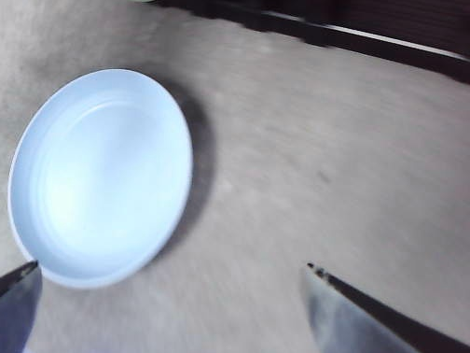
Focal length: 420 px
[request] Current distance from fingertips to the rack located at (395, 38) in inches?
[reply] 10 in.
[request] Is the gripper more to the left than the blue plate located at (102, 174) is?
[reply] No.
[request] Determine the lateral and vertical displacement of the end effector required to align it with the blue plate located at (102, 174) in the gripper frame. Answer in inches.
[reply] 3 in to the left, 2 in down.
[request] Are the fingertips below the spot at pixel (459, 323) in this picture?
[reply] No.
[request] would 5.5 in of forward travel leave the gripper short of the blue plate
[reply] Yes.
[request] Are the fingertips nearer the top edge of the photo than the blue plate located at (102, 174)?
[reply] No.
